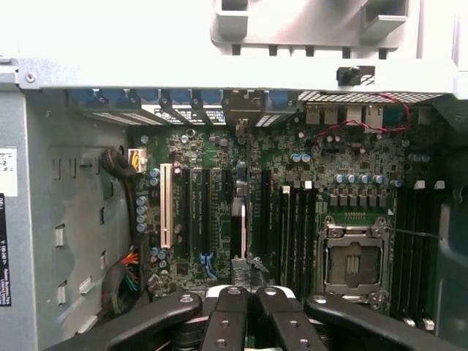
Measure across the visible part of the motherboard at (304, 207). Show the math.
True size ≈ 30.9 cm
Edge pixels: (137, 204), (432, 211)
Size in the image = √((432 − 137)² + (211 − 204)²) = 295 px
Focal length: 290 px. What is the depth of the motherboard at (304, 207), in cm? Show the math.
Depth = focal length × true size / size in the image = 290 × 30.9 / 295 = 30.4 cm
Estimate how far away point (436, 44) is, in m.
0.310
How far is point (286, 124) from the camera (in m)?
0.295
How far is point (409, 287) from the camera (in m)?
0.307
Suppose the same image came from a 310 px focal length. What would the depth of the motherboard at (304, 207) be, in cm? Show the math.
Depth = focal length × true size / size in the image = 310 × 30.9 / 295 = 32.5 cm
